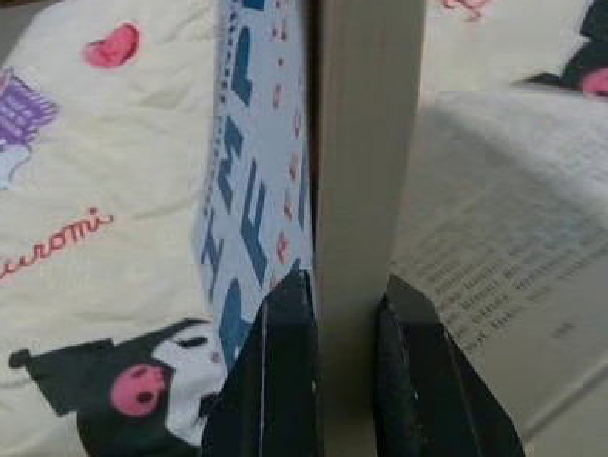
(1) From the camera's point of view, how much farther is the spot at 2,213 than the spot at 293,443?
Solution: by 21.1 inches
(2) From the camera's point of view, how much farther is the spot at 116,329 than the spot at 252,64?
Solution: by 11.9 inches
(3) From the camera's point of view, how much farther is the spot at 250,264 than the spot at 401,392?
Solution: by 3.5 inches
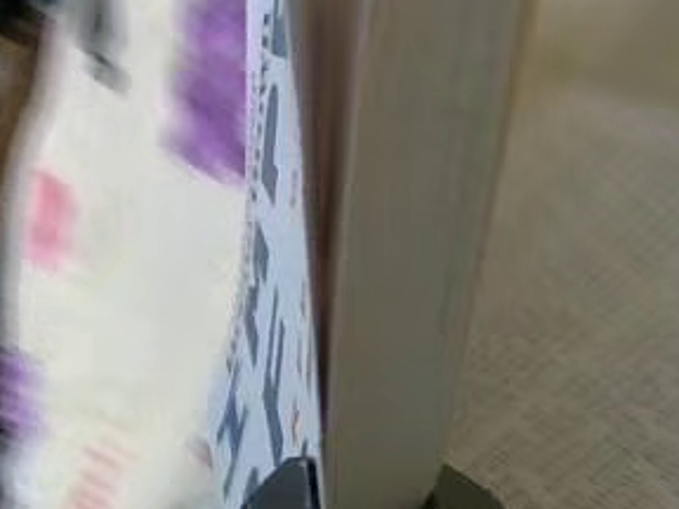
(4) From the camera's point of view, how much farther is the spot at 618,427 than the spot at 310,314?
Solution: by 1.3 inches
